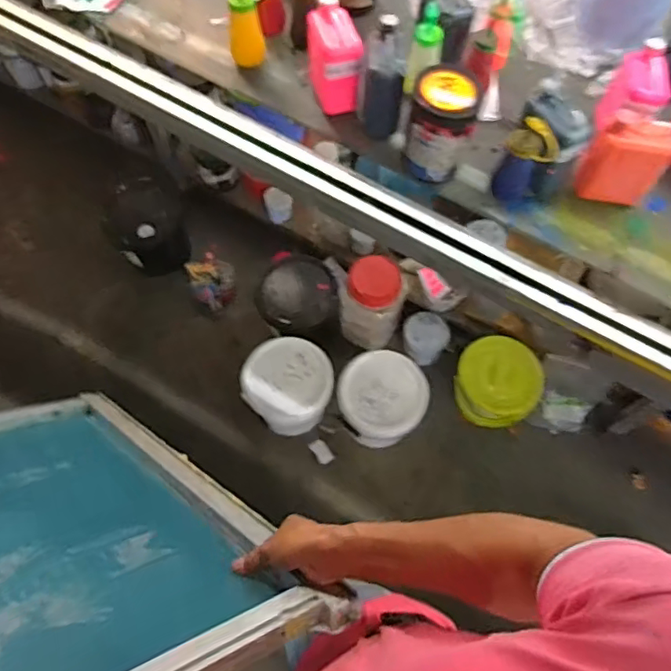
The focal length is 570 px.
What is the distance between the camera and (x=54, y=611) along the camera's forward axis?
24.32 inches

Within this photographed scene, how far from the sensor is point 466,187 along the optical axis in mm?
930

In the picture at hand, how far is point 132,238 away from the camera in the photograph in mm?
1546

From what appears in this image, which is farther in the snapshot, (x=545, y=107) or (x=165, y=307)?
(x=165, y=307)

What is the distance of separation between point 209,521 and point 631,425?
112.6 centimetres

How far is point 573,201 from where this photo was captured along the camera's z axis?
3.095 ft

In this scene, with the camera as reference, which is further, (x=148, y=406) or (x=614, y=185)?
(x=148, y=406)

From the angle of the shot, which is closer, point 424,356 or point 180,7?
point 180,7

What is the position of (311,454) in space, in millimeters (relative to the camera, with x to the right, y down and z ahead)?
(-61, 308, 1530)

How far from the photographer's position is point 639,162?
819mm

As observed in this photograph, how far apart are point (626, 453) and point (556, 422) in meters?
0.19

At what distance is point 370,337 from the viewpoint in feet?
5.24

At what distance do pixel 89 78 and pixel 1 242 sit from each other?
946mm

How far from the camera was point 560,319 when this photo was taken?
81.6cm

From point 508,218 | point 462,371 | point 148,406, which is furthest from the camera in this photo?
point 148,406

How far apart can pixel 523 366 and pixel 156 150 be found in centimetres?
114.2

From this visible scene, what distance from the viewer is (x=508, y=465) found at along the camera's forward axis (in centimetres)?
159.2

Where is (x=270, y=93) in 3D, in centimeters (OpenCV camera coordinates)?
(-11.8, -44.1, 102.6)

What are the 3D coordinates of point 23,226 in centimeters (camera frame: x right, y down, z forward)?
(-94.3, -33.5, 178.7)

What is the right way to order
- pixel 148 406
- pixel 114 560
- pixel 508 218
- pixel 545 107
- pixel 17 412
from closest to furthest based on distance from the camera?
pixel 114 560, pixel 545 107, pixel 508 218, pixel 17 412, pixel 148 406

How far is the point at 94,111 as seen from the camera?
1621 millimetres

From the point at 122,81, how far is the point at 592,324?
87.5 centimetres

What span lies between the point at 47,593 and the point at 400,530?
1.275 feet
